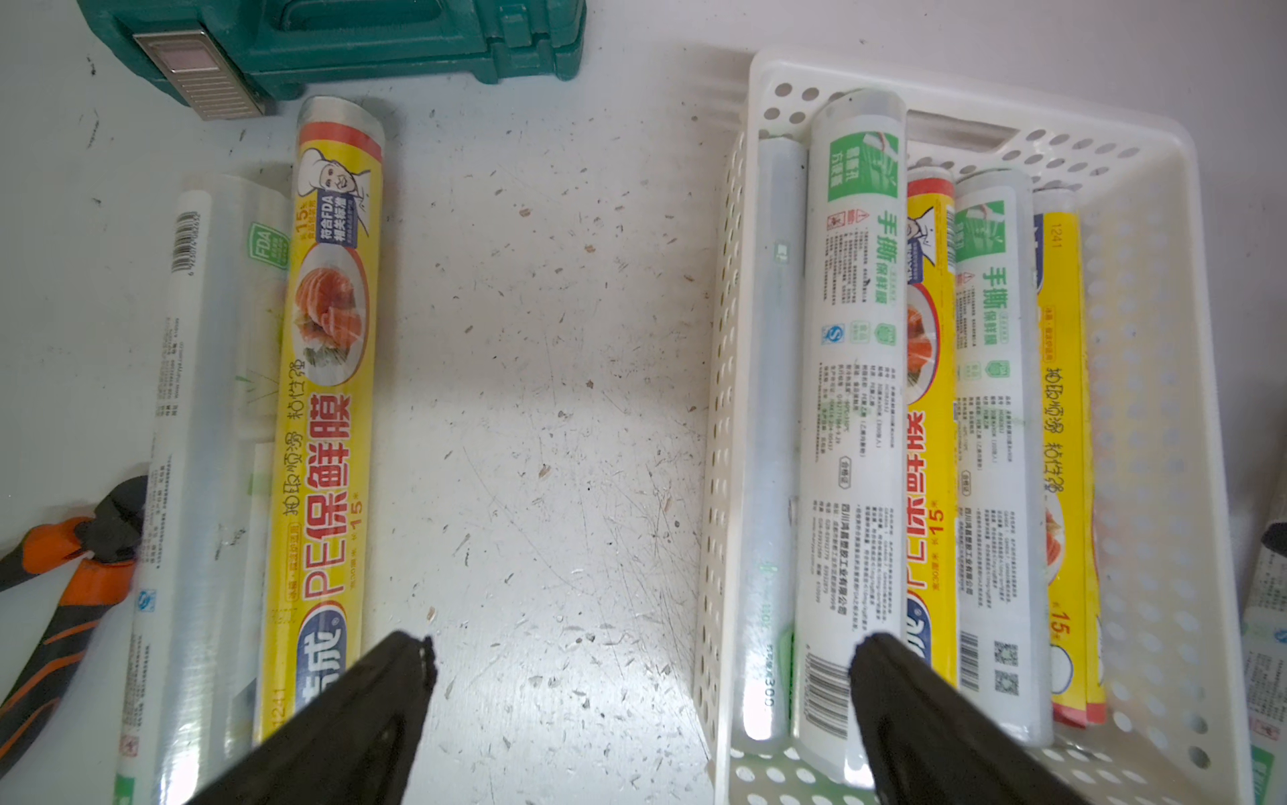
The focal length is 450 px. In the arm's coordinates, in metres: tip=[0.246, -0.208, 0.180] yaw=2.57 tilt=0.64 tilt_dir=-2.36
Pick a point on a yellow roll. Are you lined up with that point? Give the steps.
Yellow roll: pixel (327, 390)
Going straight down, the gripper lands at: (596, 541)
Error right in the image ≈ -0.134 m
Error up in the image ≈ 0.073 m
Image right, in the arm's axes = (cos(yaw), sin(yaw)) = (cos(2.57), sin(2.57)) = (-0.841, 0.541)
Image up, in the arm's axes = (-sin(yaw), cos(yaw)) = (-0.541, -0.841)
Move = error right × image right + error up × image up = -0.134 × (-0.841, 0.541) + 0.073 × (-0.541, -0.841) = (0.073, -0.134) m
New position = tip + move = (0.246, -0.208) + (0.073, -0.134) = (0.319, -0.342) m
Distance to move = √(0.073² + (-0.134)²) = 0.153 m
Lined up (within 0.02 m)? 0.153 ≥ 0.02, so no
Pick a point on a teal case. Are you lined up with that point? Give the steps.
Teal case: pixel (390, 34)
Going straight down, the gripper lands at: (596, 541)
Error right in the image ≈ -0.117 m
Error up in the image ≈ 0.256 m
Image right, in the arm's axes = (cos(yaw), sin(yaw)) = (cos(2.57), sin(2.57)) = (-0.841, 0.541)
Image up, in the arm's axes = (-sin(yaw), cos(yaw)) = (-0.541, -0.841)
Move = error right × image right + error up × image up = -0.117 × (-0.841, 0.541) + 0.256 × (-0.541, -0.841) = (-0.040, -0.279) m
New position = tip + move = (0.246, -0.208) + (-0.040, -0.279) = (0.206, -0.487) m
Distance to move = √((-0.040)² + (-0.279)²) = 0.282 m
Lined up (within 0.02 m)? 0.282 ≥ 0.02, so no
